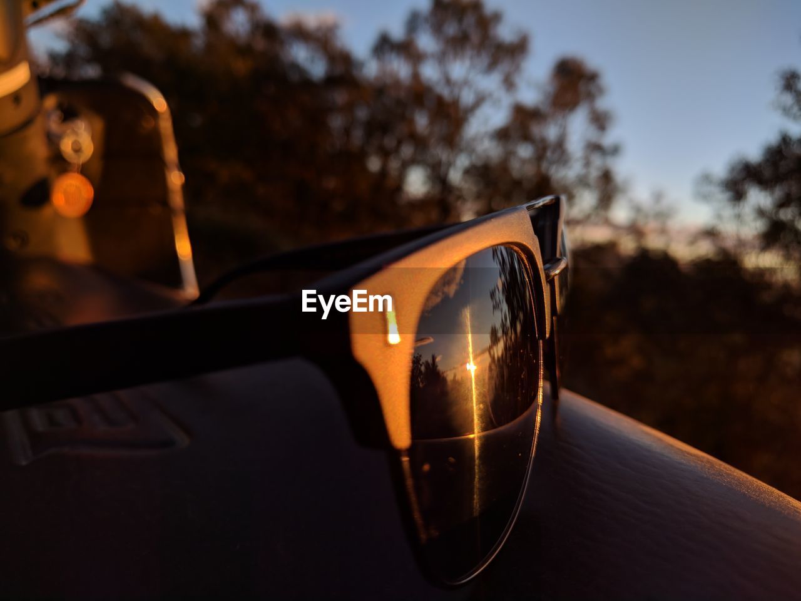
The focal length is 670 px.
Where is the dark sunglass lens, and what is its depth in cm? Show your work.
Position in the image: (472, 409)
Edges: (455, 580), (489, 248)
Size in pixels = sqrt((489 - 455)**2 + (580 - 248)**2) = 334 px
Physical size ~ 4.1 cm
Distance from the camera = focal length * physical size / size in pixels = 670 * 4.1 / 334 = 8.2 cm
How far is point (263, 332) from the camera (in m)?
0.07
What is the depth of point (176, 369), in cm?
6.9
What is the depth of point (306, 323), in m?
0.07
